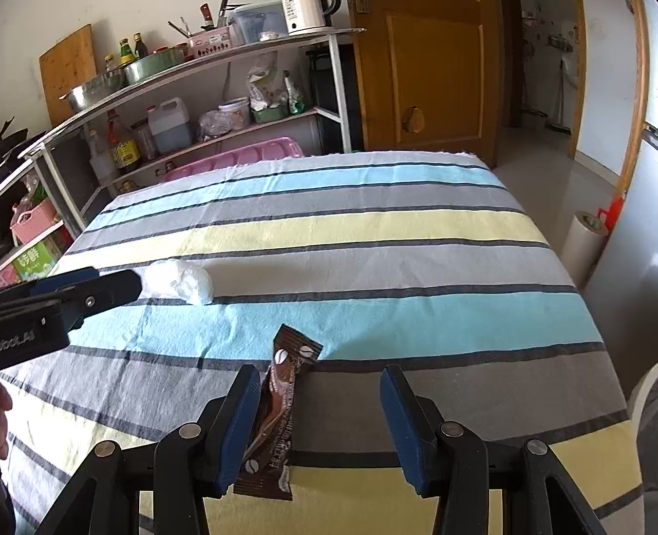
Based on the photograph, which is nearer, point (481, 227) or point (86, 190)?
point (481, 227)

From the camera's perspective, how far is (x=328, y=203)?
287mm

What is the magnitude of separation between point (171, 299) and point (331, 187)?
196 millimetres

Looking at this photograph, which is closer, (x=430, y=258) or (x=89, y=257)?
(x=430, y=258)

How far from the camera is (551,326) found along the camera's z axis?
0.151 meters

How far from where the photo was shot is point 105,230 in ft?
1.123

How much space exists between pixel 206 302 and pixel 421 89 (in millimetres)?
1260

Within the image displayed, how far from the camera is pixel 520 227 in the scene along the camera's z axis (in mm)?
230

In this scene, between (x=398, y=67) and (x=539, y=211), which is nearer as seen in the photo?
(x=398, y=67)

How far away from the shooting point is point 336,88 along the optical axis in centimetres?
87.7

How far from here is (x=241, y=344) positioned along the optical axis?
0.174m

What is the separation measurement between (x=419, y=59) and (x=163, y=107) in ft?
3.387

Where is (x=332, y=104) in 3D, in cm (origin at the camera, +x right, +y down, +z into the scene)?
(1.9, -65.8, 108.5)

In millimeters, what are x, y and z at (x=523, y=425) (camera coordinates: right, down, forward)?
(100, 76, 112)

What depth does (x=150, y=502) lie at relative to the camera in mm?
98

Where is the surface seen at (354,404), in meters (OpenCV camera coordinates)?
(0.013, 0.067, 0.138)

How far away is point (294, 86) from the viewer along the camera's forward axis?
106.9 cm

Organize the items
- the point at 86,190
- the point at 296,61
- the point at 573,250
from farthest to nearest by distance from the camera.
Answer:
the point at 296,61
the point at 86,190
the point at 573,250

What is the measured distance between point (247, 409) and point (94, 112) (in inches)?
46.25

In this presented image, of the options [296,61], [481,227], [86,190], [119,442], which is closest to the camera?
[119,442]

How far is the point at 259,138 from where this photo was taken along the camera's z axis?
1.174m

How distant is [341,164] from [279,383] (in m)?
0.291
